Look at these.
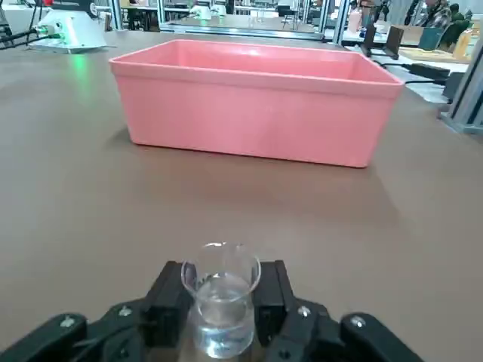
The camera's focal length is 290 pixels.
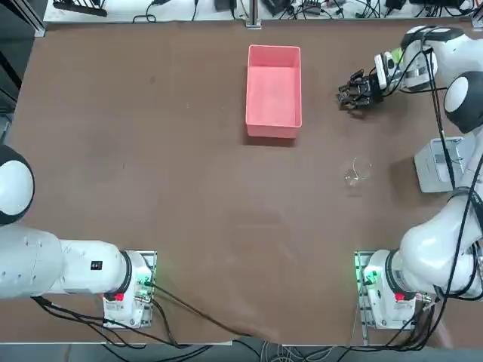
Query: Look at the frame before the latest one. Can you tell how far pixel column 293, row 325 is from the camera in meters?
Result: 0.095 m
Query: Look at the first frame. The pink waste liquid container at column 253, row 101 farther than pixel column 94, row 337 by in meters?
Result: 0.226 m
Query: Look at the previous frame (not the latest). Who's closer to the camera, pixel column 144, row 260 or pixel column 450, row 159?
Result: pixel column 144, row 260
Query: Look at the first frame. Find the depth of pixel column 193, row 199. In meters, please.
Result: 0.280 m
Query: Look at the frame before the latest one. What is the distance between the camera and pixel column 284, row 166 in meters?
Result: 0.344 m
